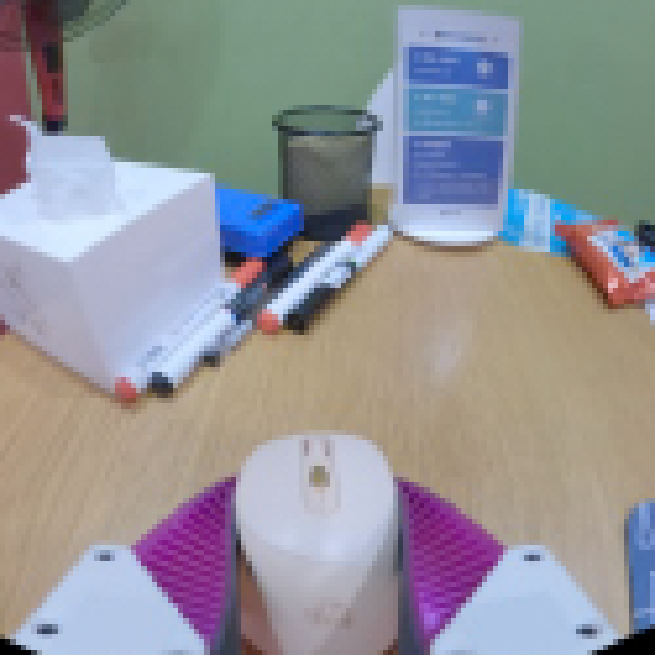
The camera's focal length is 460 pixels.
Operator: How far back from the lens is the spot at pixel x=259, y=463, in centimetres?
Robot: 13.7 cm
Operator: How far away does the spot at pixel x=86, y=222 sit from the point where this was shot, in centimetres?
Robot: 21.7 cm
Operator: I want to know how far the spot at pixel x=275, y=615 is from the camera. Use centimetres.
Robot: 11.9 cm
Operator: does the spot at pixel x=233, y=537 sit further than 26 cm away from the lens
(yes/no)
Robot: No
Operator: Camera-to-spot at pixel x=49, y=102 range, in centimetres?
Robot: 69.3 cm
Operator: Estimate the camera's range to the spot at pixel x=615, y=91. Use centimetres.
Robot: 91.3 cm
